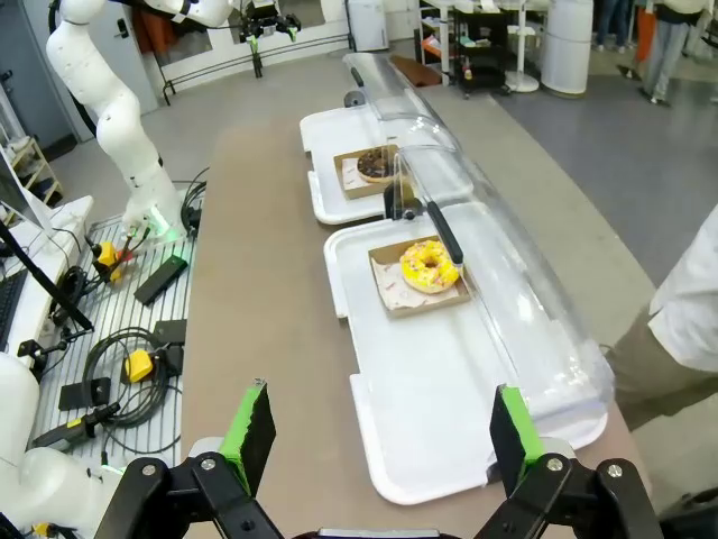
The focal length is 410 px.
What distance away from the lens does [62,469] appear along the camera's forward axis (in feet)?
1.296

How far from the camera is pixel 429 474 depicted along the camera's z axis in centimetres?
43.6

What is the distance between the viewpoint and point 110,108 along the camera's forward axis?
782mm

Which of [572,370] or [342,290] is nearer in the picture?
[572,370]

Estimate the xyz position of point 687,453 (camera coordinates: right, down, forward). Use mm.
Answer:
(1172, 625, 1017)

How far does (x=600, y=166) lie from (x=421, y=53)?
77.25 inches

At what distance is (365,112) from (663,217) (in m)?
1.920

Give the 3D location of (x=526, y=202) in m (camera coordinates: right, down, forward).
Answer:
(0.875, -0.399, 1.996)

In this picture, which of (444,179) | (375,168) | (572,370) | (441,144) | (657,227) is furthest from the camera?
(657,227)

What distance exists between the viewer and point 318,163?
88.8 centimetres

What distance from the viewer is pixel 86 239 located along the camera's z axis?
3.322 feet

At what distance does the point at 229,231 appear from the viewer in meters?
0.789

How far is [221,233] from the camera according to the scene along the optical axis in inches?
31.07

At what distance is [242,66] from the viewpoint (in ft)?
12.578

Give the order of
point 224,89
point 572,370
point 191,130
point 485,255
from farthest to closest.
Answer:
point 224,89
point 191,130
point 485,255
point 572,370

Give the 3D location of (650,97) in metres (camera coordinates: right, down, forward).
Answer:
(2.718, -1.700, 2.849)

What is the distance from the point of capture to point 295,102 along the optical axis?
304.4 cm

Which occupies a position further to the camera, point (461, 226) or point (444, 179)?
point (444, 179)

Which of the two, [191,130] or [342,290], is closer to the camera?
[342,290]

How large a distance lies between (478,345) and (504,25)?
3.007 meters

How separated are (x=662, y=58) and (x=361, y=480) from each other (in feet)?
13.416

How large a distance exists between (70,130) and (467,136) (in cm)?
402.2

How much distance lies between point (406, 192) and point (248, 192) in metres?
0.382
